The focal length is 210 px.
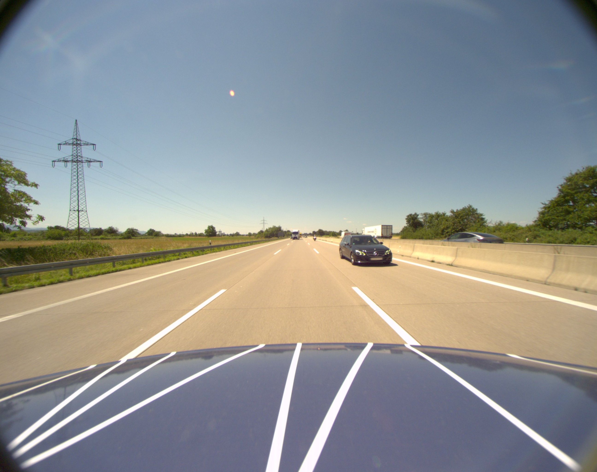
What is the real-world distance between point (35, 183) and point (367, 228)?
61161 millimetres

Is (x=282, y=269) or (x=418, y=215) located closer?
(x=282, y=269)

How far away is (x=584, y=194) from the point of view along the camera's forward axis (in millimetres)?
27025

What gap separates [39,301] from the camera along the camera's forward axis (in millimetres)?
6007

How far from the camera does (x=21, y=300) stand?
20.1ft

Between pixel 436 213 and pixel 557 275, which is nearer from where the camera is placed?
pixel 557 275

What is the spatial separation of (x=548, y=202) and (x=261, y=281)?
4523 cm

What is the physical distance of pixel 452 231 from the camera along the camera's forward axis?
46.0 meters

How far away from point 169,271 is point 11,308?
5.34 meters

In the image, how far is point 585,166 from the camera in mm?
28130

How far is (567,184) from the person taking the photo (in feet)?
94.6

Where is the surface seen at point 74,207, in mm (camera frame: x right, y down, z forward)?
(-63318, -8525, 59083)

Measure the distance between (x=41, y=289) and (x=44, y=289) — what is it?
7 cm

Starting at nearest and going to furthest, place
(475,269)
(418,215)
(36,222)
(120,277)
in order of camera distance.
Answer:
(475,269) < (120,277) < (36,222) < (418,215)

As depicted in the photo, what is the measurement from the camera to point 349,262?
39.0ft

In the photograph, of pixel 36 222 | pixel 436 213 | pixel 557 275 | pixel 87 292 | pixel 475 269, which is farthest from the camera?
pixel 436 213

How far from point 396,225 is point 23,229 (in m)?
53.2

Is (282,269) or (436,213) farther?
(436,213)

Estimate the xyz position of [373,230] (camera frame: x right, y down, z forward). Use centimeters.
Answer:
(1965, -215, 5550)

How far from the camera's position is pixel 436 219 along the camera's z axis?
50158mm

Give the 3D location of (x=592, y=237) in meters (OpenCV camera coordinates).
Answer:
(32.78, -0.15, 23.47)

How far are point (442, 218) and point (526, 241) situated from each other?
53.4m

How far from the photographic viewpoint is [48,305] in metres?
5.56
